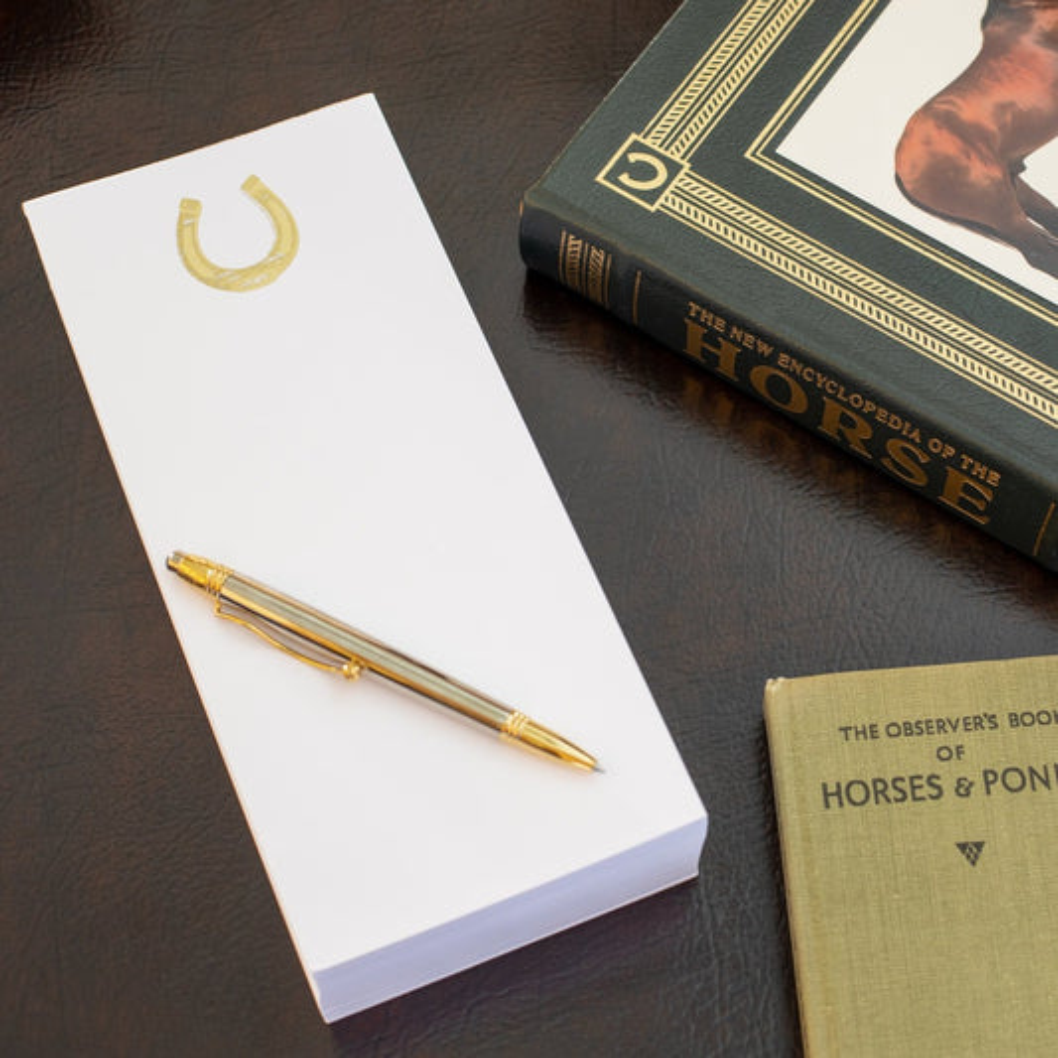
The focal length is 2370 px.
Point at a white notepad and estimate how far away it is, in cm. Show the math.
Pixel: (376, 542)
Opposite edges: (193, 153), (527, 939)
Span in the image = √((527 - 193)² + (939 - 153)²) = 854 px
Real span ≈ 23.8 cm
Distance = focal length × real span / span in the image = 2370 × 23.8 / 854 = 66.0 cm
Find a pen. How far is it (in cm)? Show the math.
Pixel: (358, 652)
Opposite edges: (167, 564), (596, 767)
Span in the image = √((596 - 167)² + (767 - 564)²) = 475 px
Real span ≈ 12.8 cm
Distance = focal length × real span / span in the image = 2370 × 12.8 / 475 = 63.9 cm
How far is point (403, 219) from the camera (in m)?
0.704
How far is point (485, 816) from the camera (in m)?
0.622
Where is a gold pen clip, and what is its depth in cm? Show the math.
Pixel: (288, 642)
Opposite edges: (215, 604), (358, 675)
Span in the image = √((358 - 215)² + (675 - 604)²) = 160 px
Real span ≈ 4.3 cm
Distance = focal length × real span / span in the image = 2370 × 4.3 / 160 = 63.7 cm
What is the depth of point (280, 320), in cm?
68.7
